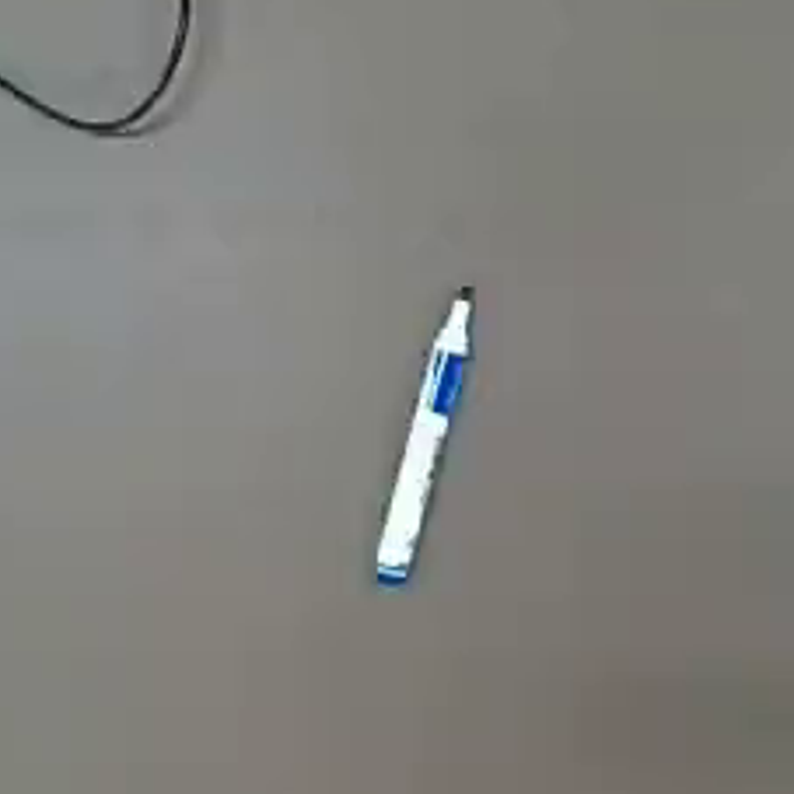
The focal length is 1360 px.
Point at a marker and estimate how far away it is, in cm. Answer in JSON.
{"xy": [424, 438], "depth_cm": 60.5}
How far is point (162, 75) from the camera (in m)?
0.60
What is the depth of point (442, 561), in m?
0.62
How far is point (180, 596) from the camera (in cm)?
62.6
